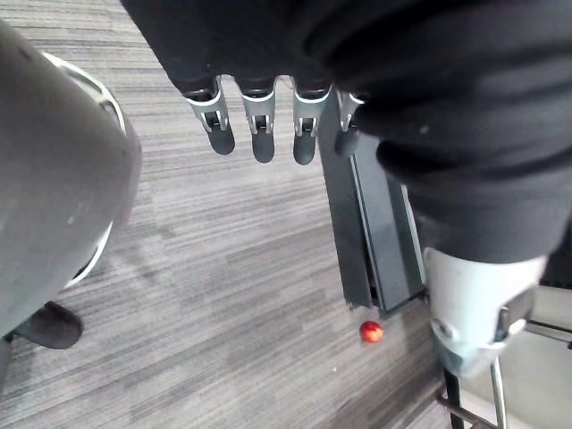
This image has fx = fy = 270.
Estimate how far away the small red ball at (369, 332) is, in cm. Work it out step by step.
Real size ≈ 6.6 cm
Opposite edges: (360, 332), (382, 332)
Size in pixels = 382 − 360 = 22 px
Depth = focal length × real size ÷ size in pixels = 270 × 6.6 ÷ 22 = 81.0 cm
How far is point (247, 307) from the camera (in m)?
0.67
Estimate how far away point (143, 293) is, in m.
0.57
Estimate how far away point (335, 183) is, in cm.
79.4
